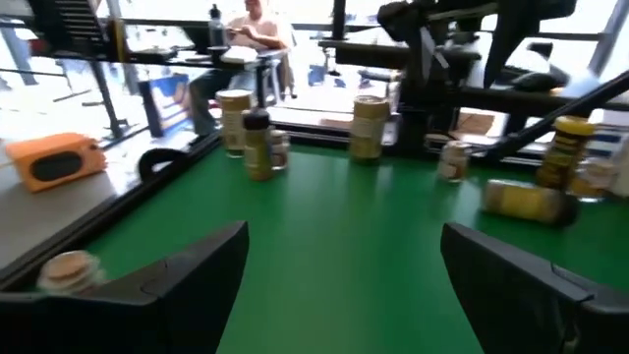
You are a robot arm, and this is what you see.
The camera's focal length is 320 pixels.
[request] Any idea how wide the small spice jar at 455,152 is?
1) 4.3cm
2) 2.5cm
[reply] 1) 4.3cm
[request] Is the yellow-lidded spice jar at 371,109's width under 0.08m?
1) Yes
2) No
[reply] 1) Yes
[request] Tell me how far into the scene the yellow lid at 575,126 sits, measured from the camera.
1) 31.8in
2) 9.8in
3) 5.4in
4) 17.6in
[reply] 4) 17.6in
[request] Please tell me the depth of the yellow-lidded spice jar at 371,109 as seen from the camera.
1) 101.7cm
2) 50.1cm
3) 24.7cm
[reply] 2) 50.1cm
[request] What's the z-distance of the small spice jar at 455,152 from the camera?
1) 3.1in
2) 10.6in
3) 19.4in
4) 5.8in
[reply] 3) 19.4in
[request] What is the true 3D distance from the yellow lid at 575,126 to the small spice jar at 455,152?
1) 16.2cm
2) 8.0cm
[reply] 1) 16.2cm
